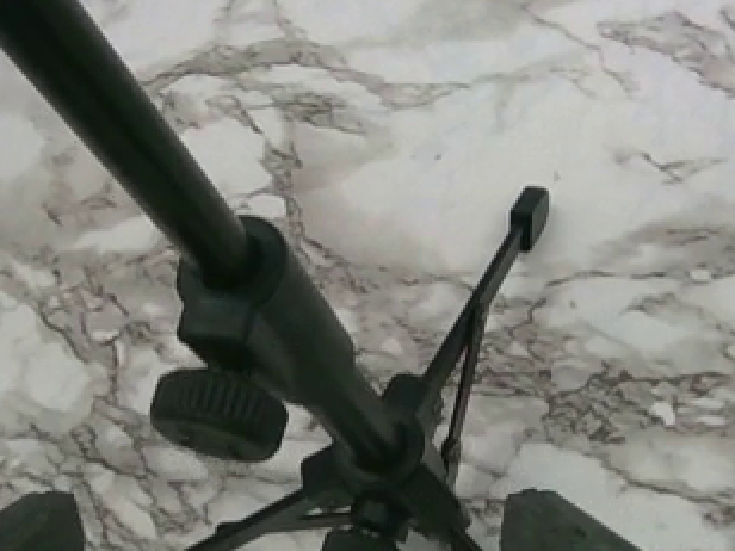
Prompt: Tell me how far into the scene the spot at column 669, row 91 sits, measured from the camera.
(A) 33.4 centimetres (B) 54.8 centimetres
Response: A

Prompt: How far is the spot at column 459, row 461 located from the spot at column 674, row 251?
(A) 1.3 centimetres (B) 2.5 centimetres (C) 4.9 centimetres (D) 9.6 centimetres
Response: D

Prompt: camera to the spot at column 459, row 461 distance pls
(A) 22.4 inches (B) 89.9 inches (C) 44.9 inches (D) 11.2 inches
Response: D

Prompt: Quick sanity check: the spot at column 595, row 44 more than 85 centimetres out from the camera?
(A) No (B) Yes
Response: A

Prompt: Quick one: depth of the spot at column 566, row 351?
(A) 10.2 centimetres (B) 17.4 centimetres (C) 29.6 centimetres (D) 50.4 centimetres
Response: C

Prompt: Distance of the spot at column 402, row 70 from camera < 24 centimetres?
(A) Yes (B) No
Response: B

